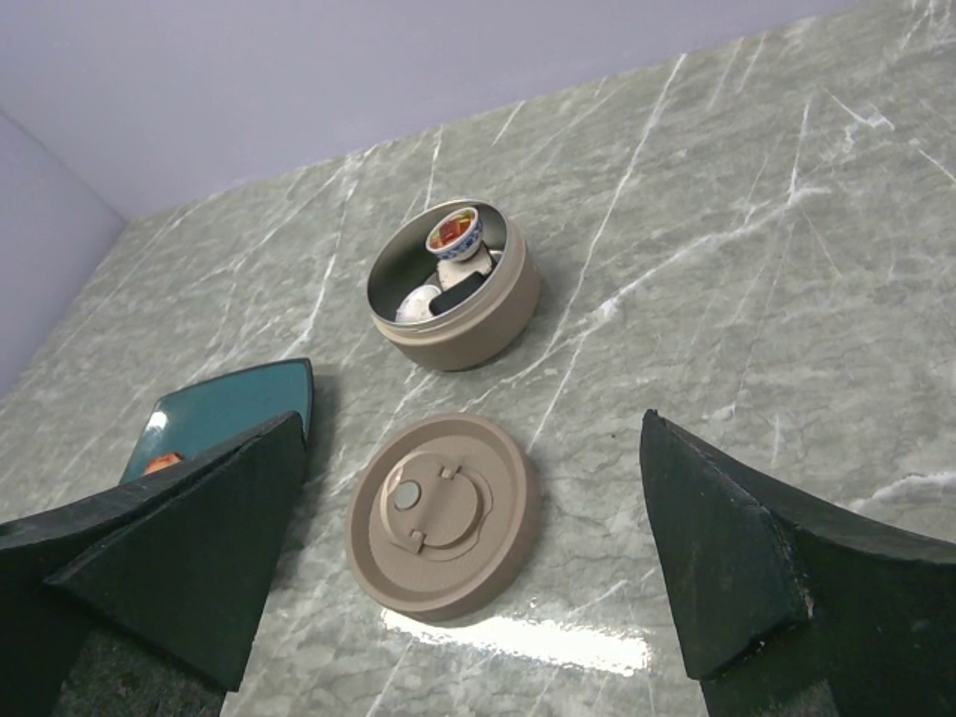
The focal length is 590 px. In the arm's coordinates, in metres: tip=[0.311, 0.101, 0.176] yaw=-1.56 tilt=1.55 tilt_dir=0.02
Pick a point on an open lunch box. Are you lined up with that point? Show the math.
Open lunch box: pixel (478, 336)
Where the gripper would land if it went straight down: (642, 604)
Gap right in the image ≈ -0.068 m
Gap up in the image ≈ 0.159 m
Image right, in the arm's axes = (cos(yaw), sin(yaw)) = (cos(-1.56), sin(-1.56)) = (0.011, -1.000)
Image up, in the arm's axes = (-sin(yaw), cos(yaw)) = (1.000, 0.011)
Move = gap right × image right + gap up × image up = -0.068 × (0.011, -1.000) + 0.159 × (1.000, 0.011) = (0.158, 0.070) m
New position = tip + move = (0.311, 0.101) + (0.158, 0.070) = (0.469, 0.171) m
Distance to move = √(0.158² + 0.070²) = 0.173 m
Lined up (within 0.02 m)? 0.173 ≥ 0.02, so no
